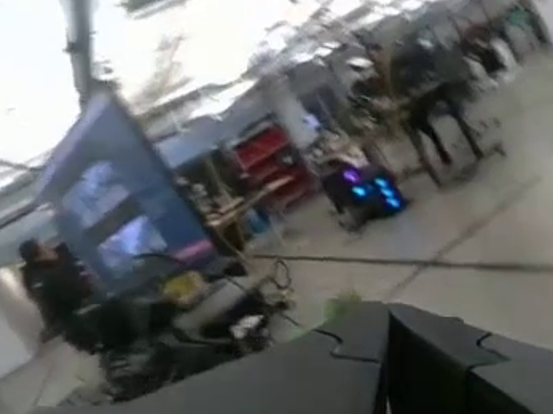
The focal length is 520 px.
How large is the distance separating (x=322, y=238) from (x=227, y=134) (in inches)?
59.92

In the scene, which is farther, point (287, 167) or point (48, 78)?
point (287, 167)

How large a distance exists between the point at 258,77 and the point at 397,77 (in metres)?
1.415

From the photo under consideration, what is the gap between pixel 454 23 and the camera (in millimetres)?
5562

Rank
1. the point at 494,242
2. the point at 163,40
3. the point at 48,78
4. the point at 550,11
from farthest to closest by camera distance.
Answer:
the point at 550,11, the point at 163,40, the point at 48,78, the point at 494,242

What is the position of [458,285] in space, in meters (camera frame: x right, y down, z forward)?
(1.106, 0.479, 3.023)

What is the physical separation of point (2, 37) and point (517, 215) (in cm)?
363.1

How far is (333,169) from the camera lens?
555.6 centimetres

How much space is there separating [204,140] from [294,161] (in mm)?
935

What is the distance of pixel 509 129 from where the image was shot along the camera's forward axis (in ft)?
18.275

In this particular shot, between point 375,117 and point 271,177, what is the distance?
1.282m

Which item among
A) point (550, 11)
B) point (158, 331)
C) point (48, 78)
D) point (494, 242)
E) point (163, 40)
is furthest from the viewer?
point (550, 11)

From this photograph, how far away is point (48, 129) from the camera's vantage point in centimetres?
483.0

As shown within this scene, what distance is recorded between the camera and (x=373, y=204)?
17.707 feet

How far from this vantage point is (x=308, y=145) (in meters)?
5.526

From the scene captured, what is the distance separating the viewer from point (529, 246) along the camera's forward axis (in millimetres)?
2960

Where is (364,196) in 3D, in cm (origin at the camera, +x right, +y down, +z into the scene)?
(93.6, -10.7, 543.0)

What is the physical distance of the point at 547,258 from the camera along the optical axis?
8.856ft

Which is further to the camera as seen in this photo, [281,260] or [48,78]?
[281,260]

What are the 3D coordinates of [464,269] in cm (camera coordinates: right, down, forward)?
(120.1, 40.1, 317.2)

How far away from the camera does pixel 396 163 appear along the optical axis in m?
5.652

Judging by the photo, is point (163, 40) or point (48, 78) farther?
point (163, 40)

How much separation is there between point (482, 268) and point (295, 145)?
9.409ft
